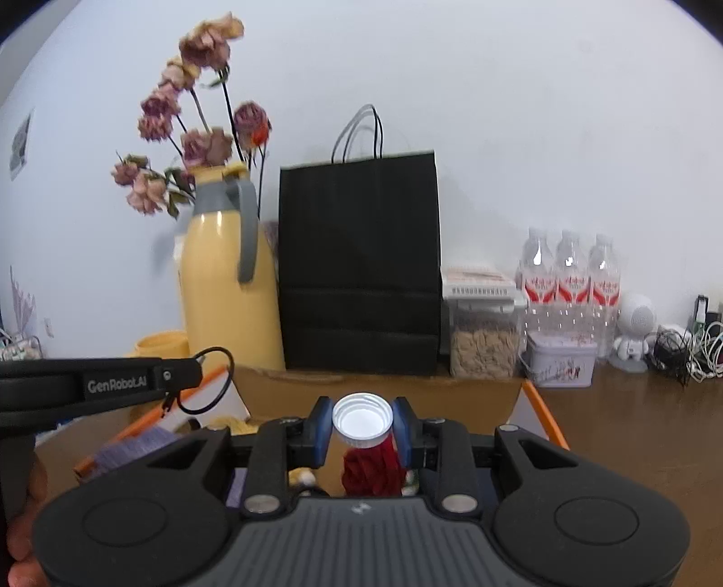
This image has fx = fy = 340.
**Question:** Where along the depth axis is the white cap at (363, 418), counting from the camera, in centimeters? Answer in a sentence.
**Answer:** The image puts the white cap at (363, 418) at a depth of 13.6 centimetres.

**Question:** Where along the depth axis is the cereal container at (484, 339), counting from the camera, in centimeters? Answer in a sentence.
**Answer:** The image puts the cereal container at (484, 339) at a depth of 44.6 centimetres.

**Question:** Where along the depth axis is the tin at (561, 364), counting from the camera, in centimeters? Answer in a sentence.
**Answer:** The image puts the tin at (561, 364) at a depth of 41.7 centimetres.

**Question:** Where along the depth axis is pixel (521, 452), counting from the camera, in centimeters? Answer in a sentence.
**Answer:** The image puts pixel (521, 452) at a depth of 7.5 centimetres.

